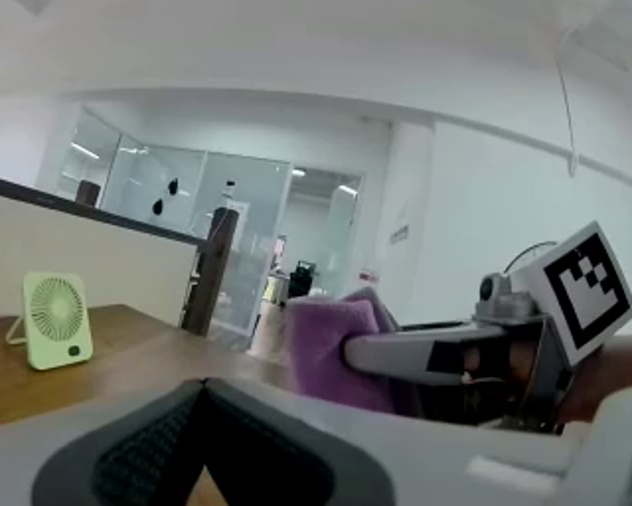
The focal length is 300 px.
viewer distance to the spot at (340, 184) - 14.1 feet.
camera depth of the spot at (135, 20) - 7.0 feet.
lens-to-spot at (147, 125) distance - 12.5 feet.
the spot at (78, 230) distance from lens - 1.9 feet.
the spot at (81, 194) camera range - 6.6 feet.
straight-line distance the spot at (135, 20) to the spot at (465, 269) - 11.8 feet.
